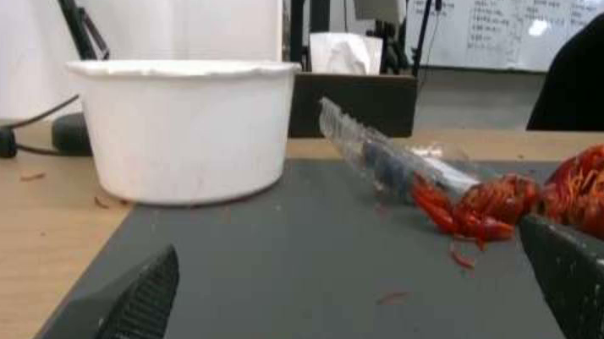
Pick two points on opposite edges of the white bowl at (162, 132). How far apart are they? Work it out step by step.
Physical size ~ 17.8 cm
Edge pixels: (89, 132), (287, 132)
Size in the image = 287 - 89 = 198 px
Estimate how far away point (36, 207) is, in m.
0.355
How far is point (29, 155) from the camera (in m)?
0.488
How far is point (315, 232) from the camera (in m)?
0.334
